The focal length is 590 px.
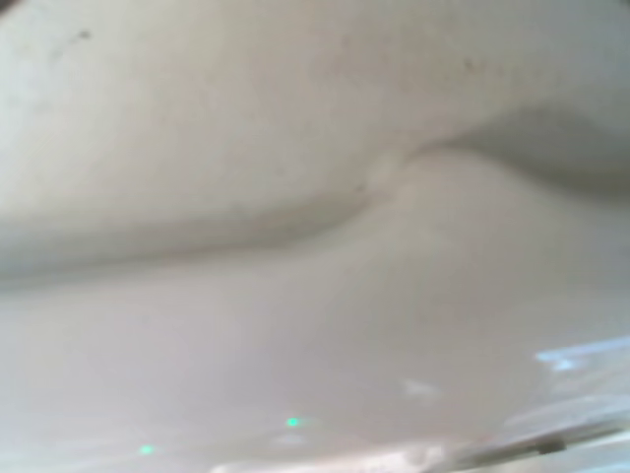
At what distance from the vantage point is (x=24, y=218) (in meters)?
0.079

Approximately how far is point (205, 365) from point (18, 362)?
0.023 metres

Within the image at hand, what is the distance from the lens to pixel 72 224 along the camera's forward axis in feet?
0.263

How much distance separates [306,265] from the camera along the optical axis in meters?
0.081

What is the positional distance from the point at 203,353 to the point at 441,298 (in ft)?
0.109

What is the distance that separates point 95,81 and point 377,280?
0.047 m

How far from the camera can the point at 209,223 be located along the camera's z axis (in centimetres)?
8.3

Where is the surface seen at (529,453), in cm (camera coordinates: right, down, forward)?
(4.3, 4.5, 12.5)

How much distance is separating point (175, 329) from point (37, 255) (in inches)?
0.83

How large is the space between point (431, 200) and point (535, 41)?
31 millimetres

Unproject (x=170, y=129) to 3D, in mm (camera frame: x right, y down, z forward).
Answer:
(-21, -15, 82)

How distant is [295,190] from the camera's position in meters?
0.084

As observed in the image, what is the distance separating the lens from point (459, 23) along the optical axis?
0.291 ft

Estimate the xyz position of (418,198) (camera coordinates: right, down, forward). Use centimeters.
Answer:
(1.4, -0.6, 8.3)

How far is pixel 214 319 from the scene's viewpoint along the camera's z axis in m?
0.078

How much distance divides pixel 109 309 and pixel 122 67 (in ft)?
0.108

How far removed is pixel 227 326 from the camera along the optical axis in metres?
0.078

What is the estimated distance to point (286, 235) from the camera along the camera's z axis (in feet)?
0.275
